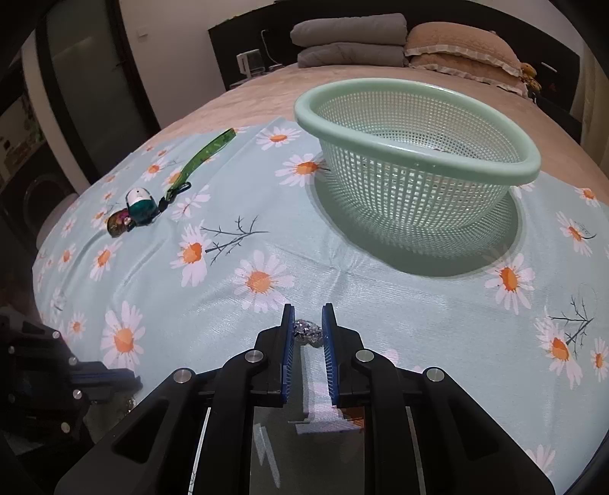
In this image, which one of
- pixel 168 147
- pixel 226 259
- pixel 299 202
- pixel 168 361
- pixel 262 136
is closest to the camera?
pixel 168 361

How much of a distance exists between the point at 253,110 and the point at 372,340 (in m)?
0.501

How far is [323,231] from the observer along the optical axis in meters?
0.172

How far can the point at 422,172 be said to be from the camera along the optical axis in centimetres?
10.0

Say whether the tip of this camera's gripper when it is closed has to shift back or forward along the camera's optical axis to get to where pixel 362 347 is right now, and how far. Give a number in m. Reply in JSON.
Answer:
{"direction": "back", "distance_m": 0.042}

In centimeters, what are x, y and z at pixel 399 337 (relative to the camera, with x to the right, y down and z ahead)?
(5.3, 4.7, 11.7)

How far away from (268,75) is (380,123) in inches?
41.26

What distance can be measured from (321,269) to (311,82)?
27.19 inches

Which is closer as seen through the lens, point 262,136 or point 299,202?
point 299,202

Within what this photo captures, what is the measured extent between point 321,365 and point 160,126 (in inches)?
78.63

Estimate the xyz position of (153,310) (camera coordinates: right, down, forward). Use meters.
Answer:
(-0.116, 0.044, 0.150)

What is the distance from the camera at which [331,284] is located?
14.6 centimetres

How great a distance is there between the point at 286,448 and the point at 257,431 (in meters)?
0.017

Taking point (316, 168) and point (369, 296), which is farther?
point (316, 168)

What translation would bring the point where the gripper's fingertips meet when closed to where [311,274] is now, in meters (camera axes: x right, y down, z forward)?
(0.004, -0.023, 0.022)

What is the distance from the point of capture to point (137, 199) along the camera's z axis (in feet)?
0.751

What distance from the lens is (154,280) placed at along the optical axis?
0.169 metres

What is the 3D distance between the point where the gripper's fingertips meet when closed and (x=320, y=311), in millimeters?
11

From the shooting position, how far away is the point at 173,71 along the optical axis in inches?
49.16

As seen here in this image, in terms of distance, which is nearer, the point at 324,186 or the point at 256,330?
the point at 256,330

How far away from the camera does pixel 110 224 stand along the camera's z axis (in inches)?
9.41

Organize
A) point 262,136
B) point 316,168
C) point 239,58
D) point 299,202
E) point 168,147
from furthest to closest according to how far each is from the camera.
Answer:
1. point 239,58
2. point 168,147
3. point 262,136
4. point 316,168
5. point 299,202

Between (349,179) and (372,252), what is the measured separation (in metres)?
0.052

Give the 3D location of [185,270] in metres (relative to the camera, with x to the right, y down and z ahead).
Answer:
(-0.094, 0.014, 0.171)

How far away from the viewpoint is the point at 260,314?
139 millimetres

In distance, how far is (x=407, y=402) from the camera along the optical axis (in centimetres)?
6.4

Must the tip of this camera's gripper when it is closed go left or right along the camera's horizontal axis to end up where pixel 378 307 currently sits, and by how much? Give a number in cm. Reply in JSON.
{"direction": "right", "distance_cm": 4.3}
